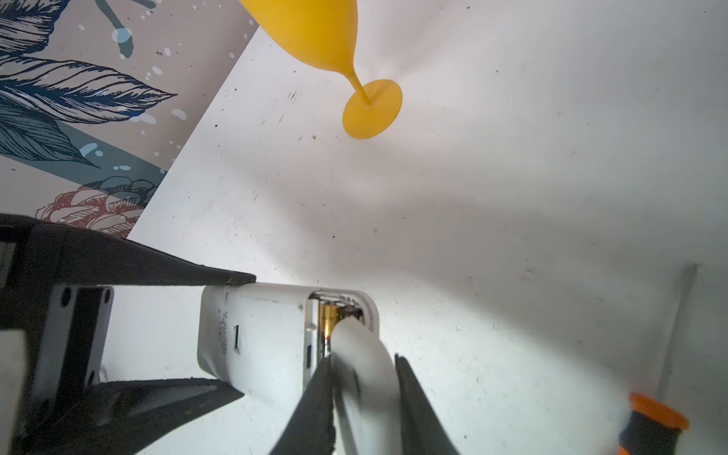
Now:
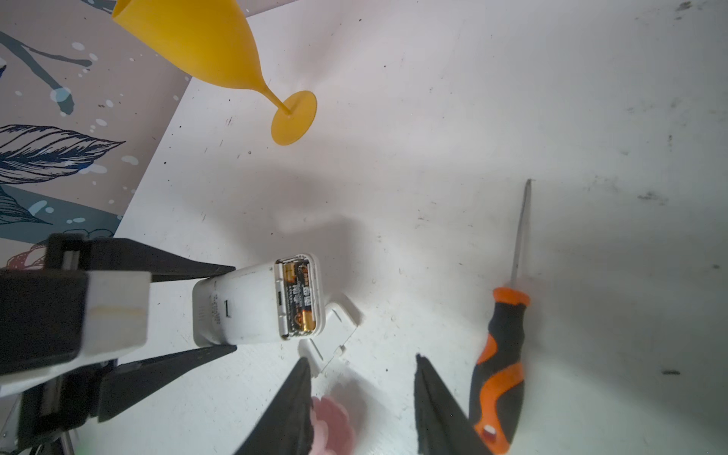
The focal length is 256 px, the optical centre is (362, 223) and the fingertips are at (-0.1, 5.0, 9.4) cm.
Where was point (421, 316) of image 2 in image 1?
[517, 388]
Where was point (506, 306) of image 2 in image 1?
[652, 424]
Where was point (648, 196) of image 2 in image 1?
out of view
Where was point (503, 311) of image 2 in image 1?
[646, 429]
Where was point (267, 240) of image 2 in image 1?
[328, 242]
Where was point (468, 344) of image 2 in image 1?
[581, 443]
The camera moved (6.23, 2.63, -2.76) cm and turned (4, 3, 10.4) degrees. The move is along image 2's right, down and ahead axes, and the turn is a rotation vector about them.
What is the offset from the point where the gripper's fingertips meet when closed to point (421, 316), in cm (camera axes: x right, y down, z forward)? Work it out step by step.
In image 1: (517, 388)
Lens distortion: small
Without the rotation = (517, 388) rotated by (-4, -3, -10.4) degrees = (534, 378)
Parallax in x = 534 - 421 = 113 px
Pixels from centre = 534 - 362 = 172 px
Depth = (focal length * move right - pixels from centre * move ahead) / parallax = (256 * 6.23 - 172 * (-2.76)) / 113 = (1594.88 - (-474.72)) / 113 = 2069.6 / 113 = 18.3 cm
Right of the camera: about 4.2 cm
Down from the camera: about 6.2 cm
From the fingertips = (right, down, depth) - fingertips = (4.2, 6.2, 18.3) - (-0.1, 5.0, 9.4) = (4.3, 1.2, 8.9) cm
Between the fingers? no
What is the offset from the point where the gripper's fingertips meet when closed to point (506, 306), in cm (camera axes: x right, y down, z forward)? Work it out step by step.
In image 1: (652, 424)
Lens distortion: small
Without the rotation = (652, 424) rotated by (-4, -3, -10.4) degrees = (668, 386)
Parallax in x = 668 - 506 = 162 px
Pixels from centre = 668 - 362 = 306 px
Depth = (focal length * move right - pixels from centre * move ahead) / parallax = (256 * 6.23 - 306 * (-2.76)) / 162 = (1594.88 - (-844.56)) / 162 = 2439.44 / 162 = 15.1 cm
Right of the camera: about 8.5 cm
Down from the camera: about 4.6 cm
From the fingertips = (right, down, depth) - fingertips = (8.5, 4.6, 15.1) - (-0.1, 5.0, 9.4) = (8.6, -0.4, 5.7) cm
Between the fingers? no
